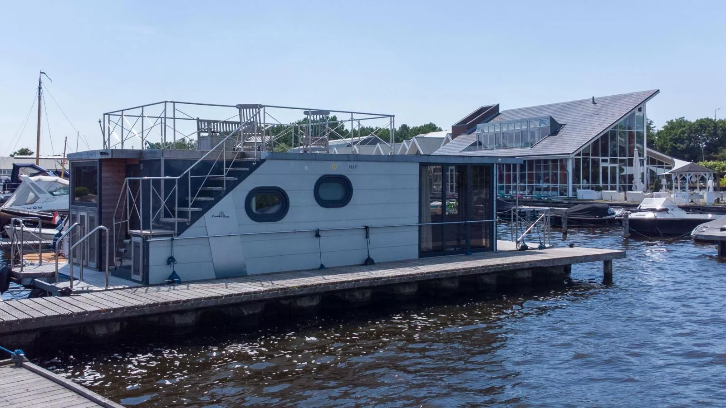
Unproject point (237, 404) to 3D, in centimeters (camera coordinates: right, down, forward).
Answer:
(-172, 276, 906)

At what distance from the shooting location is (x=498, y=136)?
5616 centimetres

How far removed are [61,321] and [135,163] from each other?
4904mm

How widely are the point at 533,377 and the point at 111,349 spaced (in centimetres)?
691

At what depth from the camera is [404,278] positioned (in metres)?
13.8

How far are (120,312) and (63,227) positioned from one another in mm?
8482

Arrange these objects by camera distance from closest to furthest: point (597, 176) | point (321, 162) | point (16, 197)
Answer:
point (321, 162) → point (16, 197) → point (597, 176)

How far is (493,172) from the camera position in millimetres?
17328

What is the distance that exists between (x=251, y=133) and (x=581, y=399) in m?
8.87

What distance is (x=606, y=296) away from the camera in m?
16.7

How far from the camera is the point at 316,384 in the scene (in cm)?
988

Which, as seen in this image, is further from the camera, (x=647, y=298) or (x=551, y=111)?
(x=551, y=111)

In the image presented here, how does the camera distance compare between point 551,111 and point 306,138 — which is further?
point 551,111

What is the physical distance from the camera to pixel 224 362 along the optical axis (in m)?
10.7

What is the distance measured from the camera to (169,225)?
13.2 metres

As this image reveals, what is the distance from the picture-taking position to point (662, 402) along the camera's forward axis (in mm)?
9516

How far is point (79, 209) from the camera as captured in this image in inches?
581

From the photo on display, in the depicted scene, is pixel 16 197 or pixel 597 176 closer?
pixel 16 197

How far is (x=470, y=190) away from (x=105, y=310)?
31.2 feet

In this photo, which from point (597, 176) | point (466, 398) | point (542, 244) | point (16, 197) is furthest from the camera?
point (597, 176)

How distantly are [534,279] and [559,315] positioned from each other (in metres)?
2.64

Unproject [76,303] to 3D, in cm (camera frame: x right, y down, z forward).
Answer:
(-470, 164, 1080)

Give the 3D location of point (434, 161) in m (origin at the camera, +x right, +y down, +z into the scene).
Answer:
(1.75, -1.04, 16.11)
